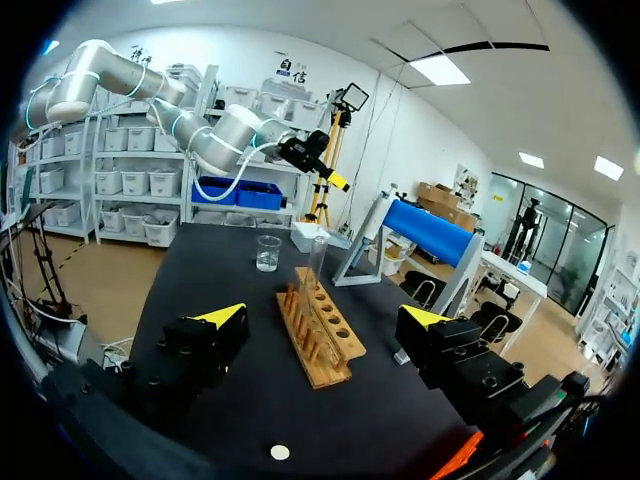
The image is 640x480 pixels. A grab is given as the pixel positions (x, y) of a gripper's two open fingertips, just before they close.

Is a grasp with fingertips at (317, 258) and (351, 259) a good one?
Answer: No

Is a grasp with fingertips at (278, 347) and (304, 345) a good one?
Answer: No

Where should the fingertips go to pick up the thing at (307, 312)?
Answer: [[304, 260], [331, 260]]

